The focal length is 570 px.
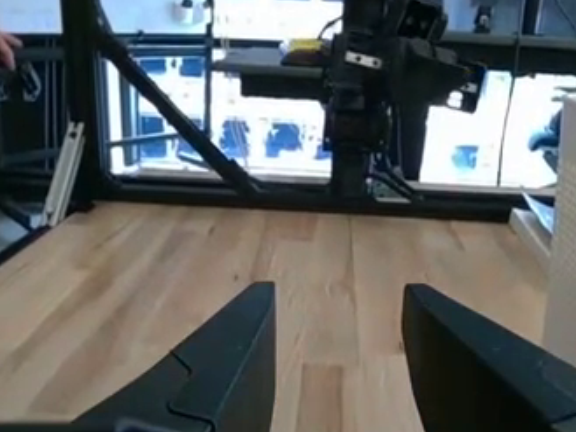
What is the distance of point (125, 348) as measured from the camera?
0.45 m

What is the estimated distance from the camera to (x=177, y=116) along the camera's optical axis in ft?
2.53

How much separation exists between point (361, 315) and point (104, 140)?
480 mm

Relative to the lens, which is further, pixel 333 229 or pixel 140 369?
pixel 333 229

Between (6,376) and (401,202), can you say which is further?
(401,202)

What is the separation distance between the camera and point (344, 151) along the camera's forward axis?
744 millimetres

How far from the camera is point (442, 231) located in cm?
70.7

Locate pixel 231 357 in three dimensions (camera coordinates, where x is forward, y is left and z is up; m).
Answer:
(0.074, 0.007, -0.018)

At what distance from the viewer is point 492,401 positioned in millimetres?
70

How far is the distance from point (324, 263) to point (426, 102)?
0.20 meters

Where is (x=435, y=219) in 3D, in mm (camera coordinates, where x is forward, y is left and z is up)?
(748, -194, -4)

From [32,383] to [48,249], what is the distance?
0.26 m

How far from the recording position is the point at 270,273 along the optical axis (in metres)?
0.58

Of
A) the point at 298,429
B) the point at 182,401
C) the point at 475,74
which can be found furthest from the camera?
the point at 475,74

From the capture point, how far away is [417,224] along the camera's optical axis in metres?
0.73

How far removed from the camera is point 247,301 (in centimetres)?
9.6

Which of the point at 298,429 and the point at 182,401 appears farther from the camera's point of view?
the point at 298,429

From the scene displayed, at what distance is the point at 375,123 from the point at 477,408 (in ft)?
2.18

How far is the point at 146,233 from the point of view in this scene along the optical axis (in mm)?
678

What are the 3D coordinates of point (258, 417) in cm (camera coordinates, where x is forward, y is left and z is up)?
(8.3, 0.4, -2.9)

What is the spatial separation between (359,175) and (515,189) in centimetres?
23.4

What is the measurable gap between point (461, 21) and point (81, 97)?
119.7 centimetres

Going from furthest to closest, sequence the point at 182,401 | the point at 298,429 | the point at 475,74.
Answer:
the point at 475,74, the point at 298,429, the point at 182,401
